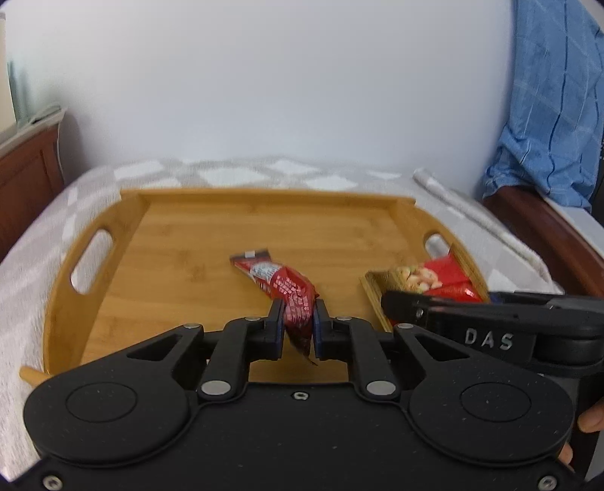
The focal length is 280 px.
Farther one, the wooden tray located at (113, 302) or the slim red snack packet located at (287, 287)? Use a full sentence.
Seen from the camera, of the wooden tray located at (113, 302) and the slim red snack packet located at (287, 287) the further one is the wooden tray.
Is point (305, 85) farther from the camera than point (152, 366), or is it the other way around? Use a full sentence.
Of the pair point (305, 85) and point (152, 366), the one farther out is point (305, 85).
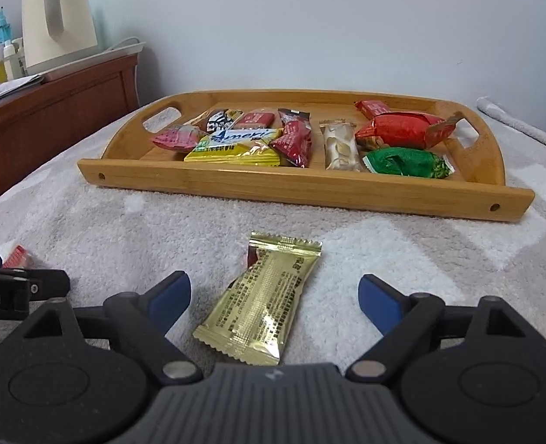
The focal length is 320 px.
Farther one, the blue-and-yellow packet located at (236, 145) or point (234, 269)? Use a full sentence.
Seen from the camera, of the blue-and-yellow packet located at (236, 145) and point (234, 269) the further one is the blue-and-yellow packet located at (236, 145).
Is the gold wrapper located at (262, 308) farther from the camera than the grey blanket located at (410, 252), or is it the other way around? Use a full sentence.
Of the pair the gold wrapper located at (262, 308) and the grey blanket located at (410, 252), the one farther out is the grey blanket.
